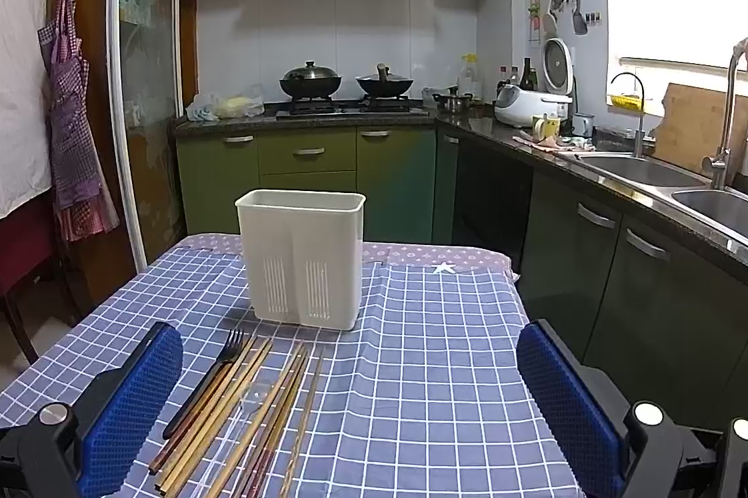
farther from camera: the black fork or the white holder?
The white holder is more distant.

What's the actual width across the white holder in m? Round it.
0.14 m wide.

The tablecloth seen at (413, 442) is how far from the camera in m? Round it.
The depth is 0.32 m.

